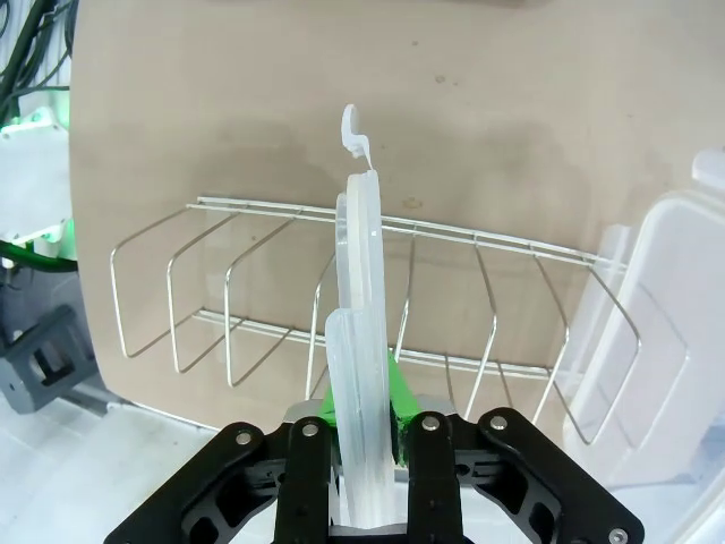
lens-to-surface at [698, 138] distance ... 19.7 centimeters
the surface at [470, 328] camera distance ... 27.5 centimeters
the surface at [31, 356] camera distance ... 134.3 centimeters
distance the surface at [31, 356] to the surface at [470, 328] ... 185.7 centimeters
